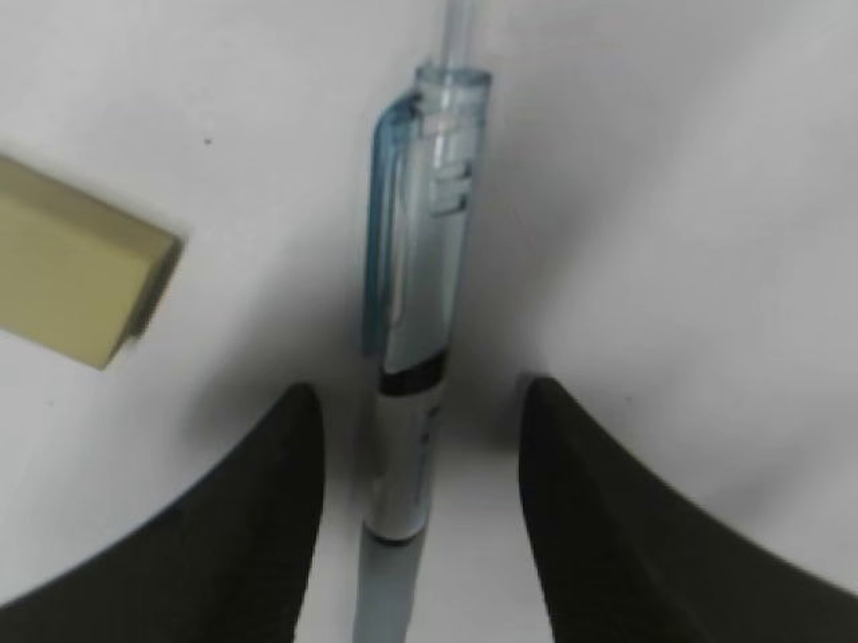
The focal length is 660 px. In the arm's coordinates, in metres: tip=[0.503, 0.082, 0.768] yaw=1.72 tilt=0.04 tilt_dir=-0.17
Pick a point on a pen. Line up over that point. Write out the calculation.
Pen: at (417, 323)
Where the gripper would land: (425, 434)
Gap right in the image ≈ -0.001 m
Gap up in the image ≈ 0.031 m
Image right, in the arm's axes = (cos(yaw), sin(yaw)) = (cos(1.72), sin(1.72)) = (-0.149, 0.989)
Image up, in the arm's axes = (-sin(yaw), cos(yaw)) = (-0.989, -0.149)
Move = gap right · image right + gap up · image up = -0.001 · (-0.149, 0.989) + 0.031 · (-0.989, -0.149) = (-0.031, -0.006) m
Goal = tip + move = (0.503, 0.082) + (-0.031, -0.006) = (0.472, 0.076) m
Length of the move = √((-0.031)² + (-0.006)²) = 0.032 m
Lined up to begin with (within 0.02 m)? 0.032 ≥ 0.02, so no
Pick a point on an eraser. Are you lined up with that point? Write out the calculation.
Eraser: at (74, 281)
Where the gripper would land: (425, 434)
Gap right in the image ≈ -0.048 m
Gap up in the image ≈ 0.039 m
Image right, in the arm's axes = (cos(yaw), sin(yaw)) = (cos(1.72), sin(1.72)) = (-0.149, 0.989)
Image up, in the arm's axes = (-sin(yaw), cos(yaw)) = (-0.989, -0.149)
Move = gap right · image right + gap up · image up = -0.048 · (-0.149, 0.989) + 0.039 · (-0.989, -0.149) = (-0.031, -0.053) m
Goal = tip + move = (0.503, 0.082) + (-0.031, -0.053) = (0.472, 0.029) m
Length of the move = √((-0.031)² + (-0.053)²) = 0.061 m
Lined up (within 0.02 m)? 0.061 ≥ 0.02, so no
